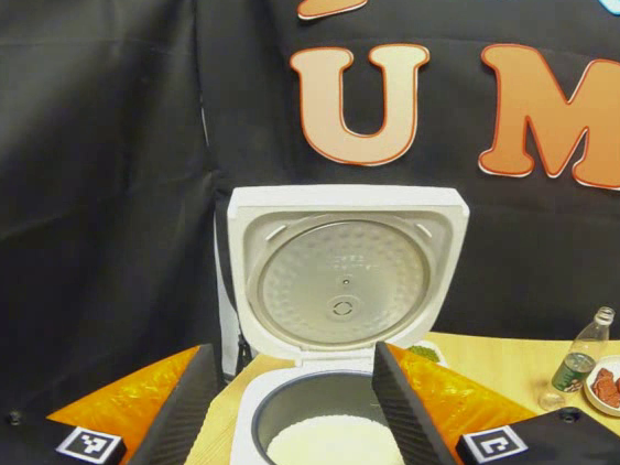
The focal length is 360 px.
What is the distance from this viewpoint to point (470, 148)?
0.66m

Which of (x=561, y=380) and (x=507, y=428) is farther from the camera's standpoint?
(x=561, y=380)

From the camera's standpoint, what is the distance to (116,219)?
0.72 m

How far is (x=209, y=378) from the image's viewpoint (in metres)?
0.14

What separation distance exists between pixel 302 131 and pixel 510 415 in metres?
0.86

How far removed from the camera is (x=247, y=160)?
980mm

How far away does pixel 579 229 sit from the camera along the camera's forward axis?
22.95 inches

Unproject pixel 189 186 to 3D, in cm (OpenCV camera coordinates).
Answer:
(-34.3, -14.6, 95.6)

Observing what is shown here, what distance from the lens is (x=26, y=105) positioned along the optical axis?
1.481 ft

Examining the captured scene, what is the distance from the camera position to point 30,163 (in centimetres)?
48.8

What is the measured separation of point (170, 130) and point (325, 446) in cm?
87.9

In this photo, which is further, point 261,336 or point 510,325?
point 510,325

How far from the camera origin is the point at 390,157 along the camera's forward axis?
0.76 m

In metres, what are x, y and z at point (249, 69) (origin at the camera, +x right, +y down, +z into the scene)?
(-0.165, -0.514, 0.875)

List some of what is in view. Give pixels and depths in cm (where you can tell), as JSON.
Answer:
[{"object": "wooden table", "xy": [511, 358], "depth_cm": 60.6}, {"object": "bottle", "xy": [584, 348]}]

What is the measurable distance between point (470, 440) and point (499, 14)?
815 millimetres

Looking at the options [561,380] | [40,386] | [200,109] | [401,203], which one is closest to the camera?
[401,203]

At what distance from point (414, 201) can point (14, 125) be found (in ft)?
2.17
